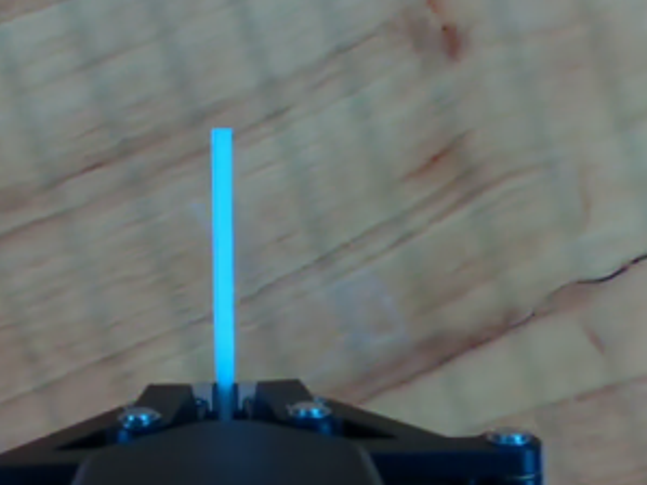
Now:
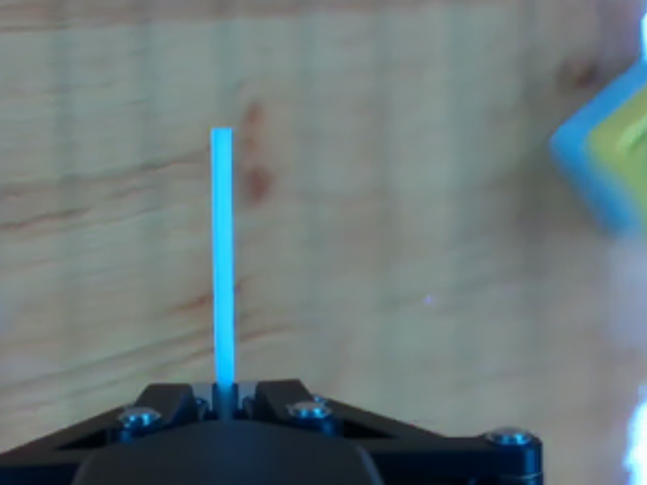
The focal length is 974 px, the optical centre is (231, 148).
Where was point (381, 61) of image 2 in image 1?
out of view
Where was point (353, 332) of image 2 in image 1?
[589, 162]
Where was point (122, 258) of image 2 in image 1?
[337, 144]
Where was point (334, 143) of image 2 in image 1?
out of view
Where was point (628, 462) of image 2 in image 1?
out of view
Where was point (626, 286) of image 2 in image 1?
out of view
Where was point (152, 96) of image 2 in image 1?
out of view
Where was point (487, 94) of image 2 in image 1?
out of view
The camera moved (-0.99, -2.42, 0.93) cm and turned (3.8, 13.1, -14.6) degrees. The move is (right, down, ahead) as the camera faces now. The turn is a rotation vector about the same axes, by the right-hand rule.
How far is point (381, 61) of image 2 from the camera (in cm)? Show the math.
In image 1: out of view, so can't triangulate
Depth by eye ~ 49.8 cm
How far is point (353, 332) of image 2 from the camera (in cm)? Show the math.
In image 1: (589, 162)
Lens distortion: small
With the camera's turn undone = (589, 162) rotated by (-3.8, -13.1, 14.6) degrees = (333, 282)
Parallax in y = 282 - 332 = -50 px
Pixels from centre = 282 - 148 = 134 px
Depth = (focal length * move down - pixels from centre * move ahead) / parallax = (974 * (-2.42) - 134 * 0.93) / (-50) = (-2357.08 - 124.62) / (-50) = -2481.7 / (-50) = 49.6 cm
